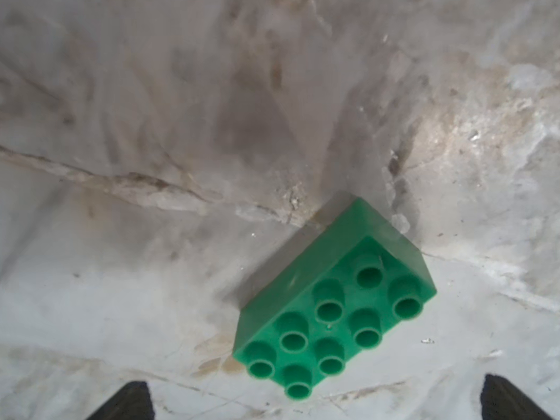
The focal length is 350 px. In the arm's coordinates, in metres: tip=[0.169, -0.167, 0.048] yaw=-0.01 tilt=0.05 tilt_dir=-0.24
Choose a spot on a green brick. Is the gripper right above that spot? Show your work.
Green brick: pixel (334, 305)
Spot straight below the gripper: (313, 334)
Error right in the picture ≈ 0.007 m
Error up in the picture ≈ 0.009 m
Picture right, in the arm's axes = (cos(yaw), sin(yaw)) = (cos(-0.01), sin(-0.01)) = (1.000, -0.010)
Picture up, in the arm's axes = (-sin(yaw), cos(yaw)) = (0.010, 1.000)
Move = error right * picture right + error up * picture up = 0.007 * (1.000, -0.010) + 0.009 * (0.010, 1.000) = (0.007, 0.009) m
Goal = tip + move = (0.169, -0.167) + (0.007, 0.009) = (0.176, -0.158) m
Distance to move = sqrt(0.007^2 + 0.009^2) = 0.011 m
Lined up (within 0.02 m)? 0.011 < 0.02, so yes
